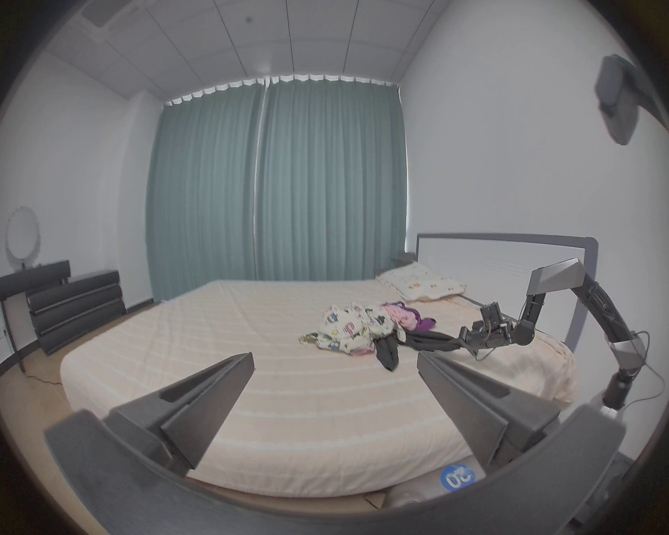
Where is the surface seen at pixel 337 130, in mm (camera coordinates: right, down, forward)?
(40, -1541, 1745)

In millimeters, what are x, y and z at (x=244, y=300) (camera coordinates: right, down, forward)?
(-572, 214, 1080)

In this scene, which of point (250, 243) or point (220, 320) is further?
point (250, 243)

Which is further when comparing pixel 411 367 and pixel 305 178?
pixel 305 178

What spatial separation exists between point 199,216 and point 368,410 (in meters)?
2.35

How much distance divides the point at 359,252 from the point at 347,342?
1504 mm

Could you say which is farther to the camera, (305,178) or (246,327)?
(305,178)

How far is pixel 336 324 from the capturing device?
0.64m

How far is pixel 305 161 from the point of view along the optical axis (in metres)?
1.78

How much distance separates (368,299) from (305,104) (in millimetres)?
2242

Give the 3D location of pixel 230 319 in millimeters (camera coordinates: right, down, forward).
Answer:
(-506, 258, 799)

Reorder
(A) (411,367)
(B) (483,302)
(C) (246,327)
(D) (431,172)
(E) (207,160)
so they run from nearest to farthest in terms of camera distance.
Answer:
(A) (411,367)
(C) (246,327)
(B) (483,302)
(D) (431,172)
(E) (207,160)

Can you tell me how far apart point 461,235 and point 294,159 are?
1.75m

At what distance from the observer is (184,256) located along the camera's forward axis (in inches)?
71.40

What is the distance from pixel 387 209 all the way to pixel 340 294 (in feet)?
4.00

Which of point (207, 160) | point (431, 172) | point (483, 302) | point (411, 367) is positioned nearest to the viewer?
point (411, 367)

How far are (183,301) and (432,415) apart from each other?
139.6 cm

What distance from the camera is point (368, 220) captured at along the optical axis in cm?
195.2

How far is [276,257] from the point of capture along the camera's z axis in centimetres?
191.6

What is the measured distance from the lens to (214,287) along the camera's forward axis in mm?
1327

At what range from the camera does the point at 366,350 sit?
57.1cm

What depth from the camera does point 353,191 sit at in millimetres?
1878

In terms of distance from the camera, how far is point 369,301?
3.641 feet
